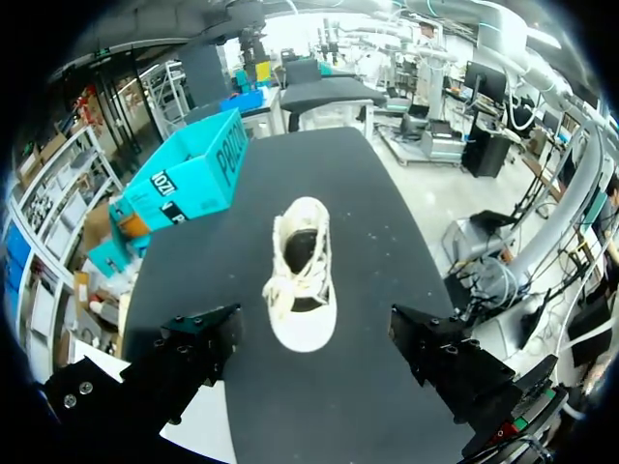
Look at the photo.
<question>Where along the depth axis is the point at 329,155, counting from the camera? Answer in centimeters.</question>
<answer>57.3 centimeters.</answer>
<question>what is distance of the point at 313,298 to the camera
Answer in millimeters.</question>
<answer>250 millimeters.</answer>
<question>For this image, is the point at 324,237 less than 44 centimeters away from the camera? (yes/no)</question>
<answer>Yes.</answer>
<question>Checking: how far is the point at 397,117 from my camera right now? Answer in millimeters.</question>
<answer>2660 millimeters.</answer>
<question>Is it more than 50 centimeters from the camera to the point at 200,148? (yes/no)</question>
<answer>Yes.</answer>
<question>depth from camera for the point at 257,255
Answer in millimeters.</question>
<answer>375 millimeters.</answer>
